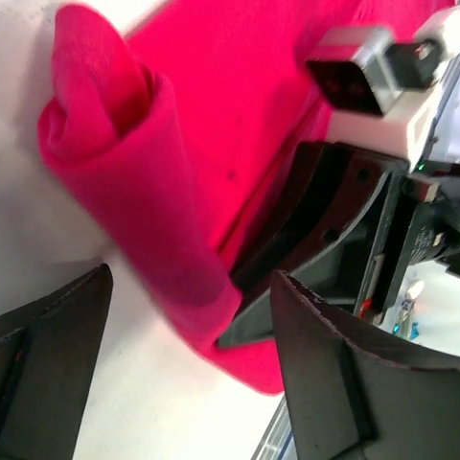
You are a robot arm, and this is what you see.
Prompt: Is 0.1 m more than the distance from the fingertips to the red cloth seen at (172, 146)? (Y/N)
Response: Y

